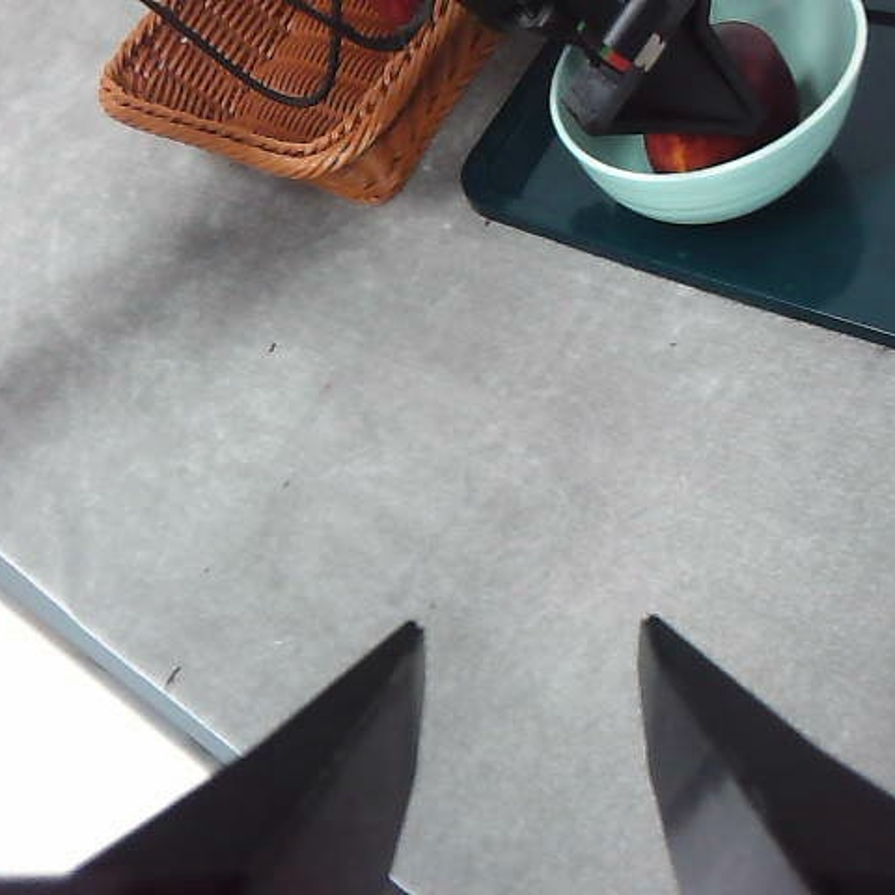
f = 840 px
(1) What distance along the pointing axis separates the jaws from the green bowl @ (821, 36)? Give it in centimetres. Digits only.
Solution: 26.3
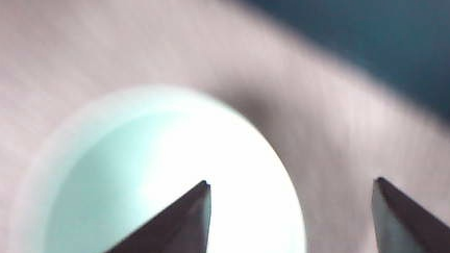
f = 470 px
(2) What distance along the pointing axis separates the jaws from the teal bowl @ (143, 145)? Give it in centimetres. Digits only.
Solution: 9.5
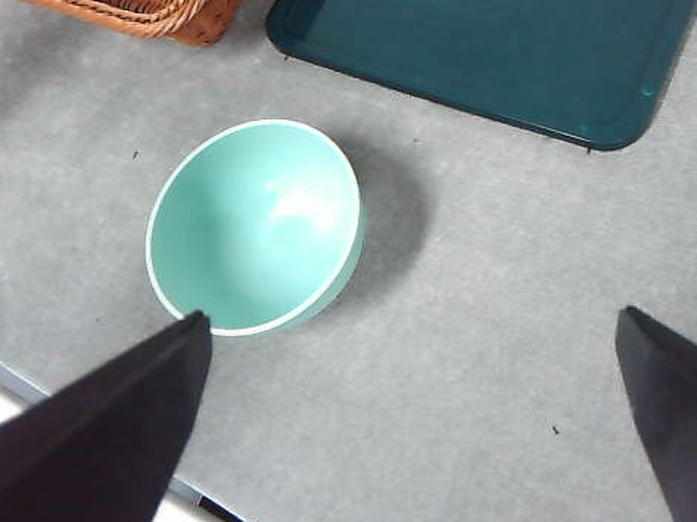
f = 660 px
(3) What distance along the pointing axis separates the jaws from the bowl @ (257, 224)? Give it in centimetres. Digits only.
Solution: 25.9
